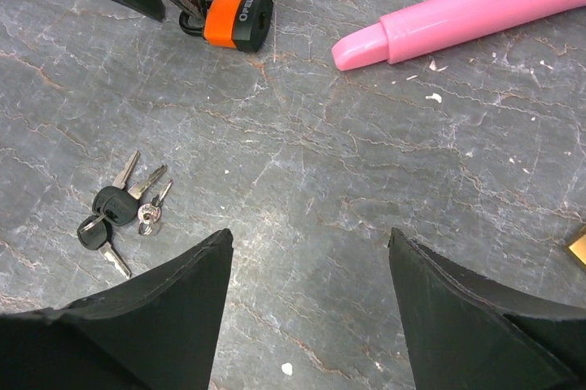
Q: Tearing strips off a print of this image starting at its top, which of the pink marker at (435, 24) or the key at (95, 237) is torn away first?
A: the pink marker
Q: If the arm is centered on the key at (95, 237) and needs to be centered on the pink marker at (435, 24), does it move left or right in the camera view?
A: right
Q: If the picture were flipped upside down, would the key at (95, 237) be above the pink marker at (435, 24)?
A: yes
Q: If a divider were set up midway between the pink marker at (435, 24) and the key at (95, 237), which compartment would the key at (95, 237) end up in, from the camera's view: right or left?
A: left
